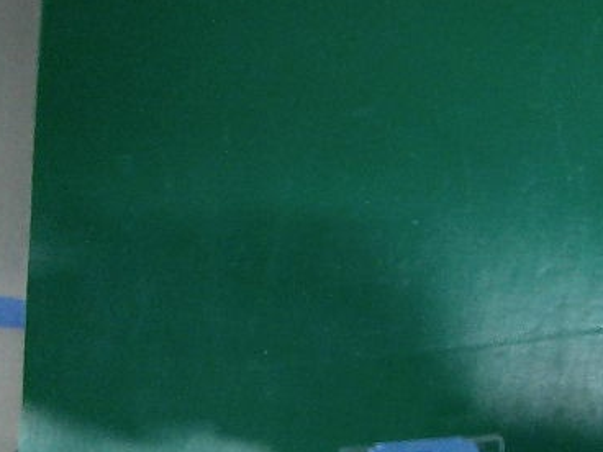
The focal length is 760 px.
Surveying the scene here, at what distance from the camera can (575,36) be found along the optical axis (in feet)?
0.584

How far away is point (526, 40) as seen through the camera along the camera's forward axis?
0.178 m

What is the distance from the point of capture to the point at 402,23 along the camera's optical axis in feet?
0.580

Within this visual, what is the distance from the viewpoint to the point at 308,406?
7.20 inches

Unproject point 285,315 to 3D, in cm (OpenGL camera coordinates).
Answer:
(-0.4, -2.1, -18.1)

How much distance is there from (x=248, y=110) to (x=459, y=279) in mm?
64

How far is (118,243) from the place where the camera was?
0.588ft

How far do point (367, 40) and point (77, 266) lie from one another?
0.276ft

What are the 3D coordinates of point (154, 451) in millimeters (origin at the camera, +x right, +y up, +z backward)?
(-35, -54, -183)

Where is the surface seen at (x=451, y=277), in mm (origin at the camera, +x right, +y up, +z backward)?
(36, -12, -181)

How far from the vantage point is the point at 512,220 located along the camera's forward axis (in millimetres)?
180

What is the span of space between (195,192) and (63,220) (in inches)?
1.19

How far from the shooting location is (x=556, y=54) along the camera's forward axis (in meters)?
0.178

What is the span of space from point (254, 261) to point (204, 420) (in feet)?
0.133

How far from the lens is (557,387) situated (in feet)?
0.602

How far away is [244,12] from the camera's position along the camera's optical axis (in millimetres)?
176

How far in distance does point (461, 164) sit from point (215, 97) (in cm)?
5.9

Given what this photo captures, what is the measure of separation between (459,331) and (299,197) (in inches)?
2.00
